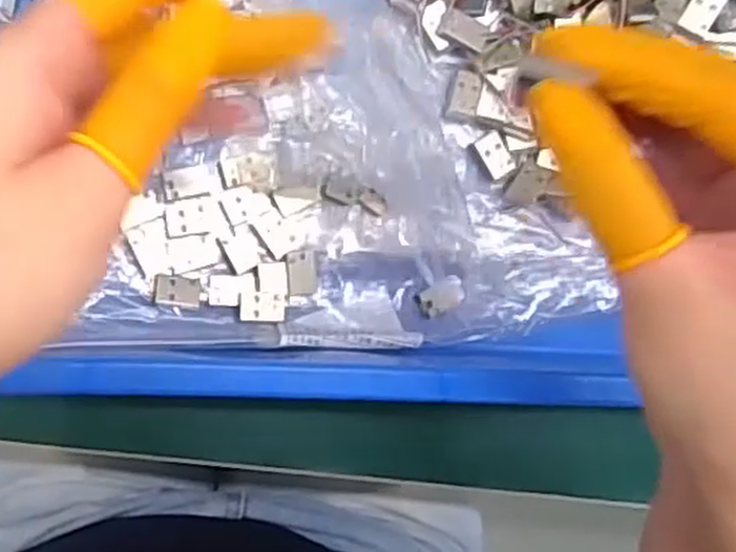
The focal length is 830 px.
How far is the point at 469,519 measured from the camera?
1.913ft

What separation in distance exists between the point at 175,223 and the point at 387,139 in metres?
0.095

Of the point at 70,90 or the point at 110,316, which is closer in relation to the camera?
the point at 70,90

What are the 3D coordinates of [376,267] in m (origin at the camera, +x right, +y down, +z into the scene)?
(0.001, -0.004, 0.352)

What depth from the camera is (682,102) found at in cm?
22.0

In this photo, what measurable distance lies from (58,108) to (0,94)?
0.014 m

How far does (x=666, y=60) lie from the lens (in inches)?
8.72

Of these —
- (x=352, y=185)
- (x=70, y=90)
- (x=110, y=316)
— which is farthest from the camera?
(x=352, y=185)

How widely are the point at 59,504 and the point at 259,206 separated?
0.246 m

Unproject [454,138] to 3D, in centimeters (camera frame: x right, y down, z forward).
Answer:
(3.4, -5.8, 36.0)

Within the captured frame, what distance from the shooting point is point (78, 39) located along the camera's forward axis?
0.187 metres

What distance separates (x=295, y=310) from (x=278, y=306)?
0.013 meters

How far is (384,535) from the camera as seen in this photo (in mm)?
507

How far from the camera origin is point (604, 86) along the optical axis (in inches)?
8.93

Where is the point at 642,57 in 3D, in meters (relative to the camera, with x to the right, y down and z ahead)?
(0.067, -0.055, 0.223)

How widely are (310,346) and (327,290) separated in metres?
0.030

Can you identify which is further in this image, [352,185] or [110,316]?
[352,185]

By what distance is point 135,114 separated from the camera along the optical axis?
18.9 cm

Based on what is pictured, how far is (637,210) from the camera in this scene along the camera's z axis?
218 mm

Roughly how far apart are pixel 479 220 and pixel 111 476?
28.5 centimetres

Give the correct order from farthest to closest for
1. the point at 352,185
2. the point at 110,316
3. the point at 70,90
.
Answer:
the point at 352,185 > the point at 110,316 > the point at 70,90

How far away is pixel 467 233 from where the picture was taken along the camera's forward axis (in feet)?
1.189
